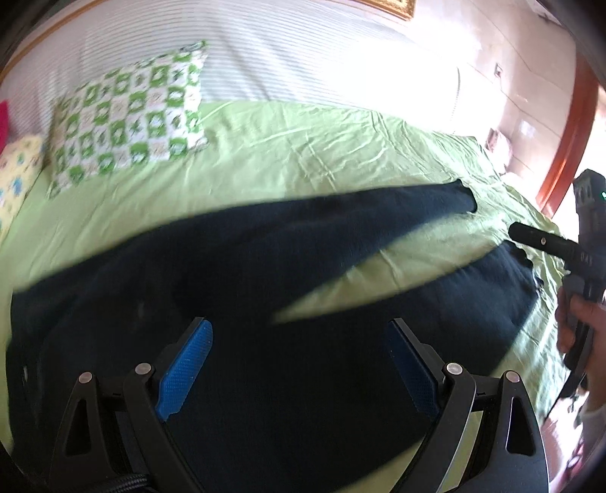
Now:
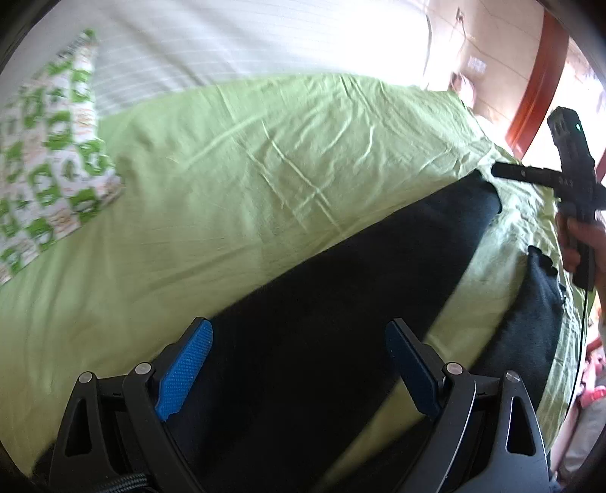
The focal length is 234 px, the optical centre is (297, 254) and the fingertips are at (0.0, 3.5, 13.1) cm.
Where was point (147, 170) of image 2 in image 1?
[224, 140]
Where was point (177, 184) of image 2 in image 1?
[242, 152]
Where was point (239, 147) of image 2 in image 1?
[287, 143]
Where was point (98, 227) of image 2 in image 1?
[182, 162]
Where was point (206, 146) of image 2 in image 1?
[266, 137]
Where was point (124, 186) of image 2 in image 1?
[208, 144]
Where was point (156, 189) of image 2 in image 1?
[228, 151]
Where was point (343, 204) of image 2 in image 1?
[344, 180]
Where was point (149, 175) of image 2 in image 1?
[225, 143]
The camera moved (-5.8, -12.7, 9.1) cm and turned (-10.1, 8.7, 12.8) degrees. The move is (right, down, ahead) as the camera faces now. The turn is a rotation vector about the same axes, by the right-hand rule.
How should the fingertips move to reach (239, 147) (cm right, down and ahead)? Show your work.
In image 1: (287, 143)
Lens distortion: too large to triangulate
Estimated depth ≈ 25.6 cm
Right of the camera ≈ -7.0 cm
Down from the camera ≈ -13.0 cm
Offset = (right, down, depth) - fingertips = (-7.0, -13.0, 25.6) - (0.0, 3.5, 13.1) = (-7.0, -16.5, 12.5) cm
Between the fingers? no
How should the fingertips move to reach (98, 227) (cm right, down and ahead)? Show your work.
In image 1: (182, 162)
Lens distortion: too large to triangulate
Estimated depth ≈ 17.8 cm
Right of the camera ≈ -21.0 cm
Down from the camera ≈ -2.9 cm
Offset = (right, down, depth) - fingertips = (-21.0, -2.9, 17.8) - (0.0, 3.5, 13.1) = (-21.0, -6.4, 4.7) cm
Between the fingers? no
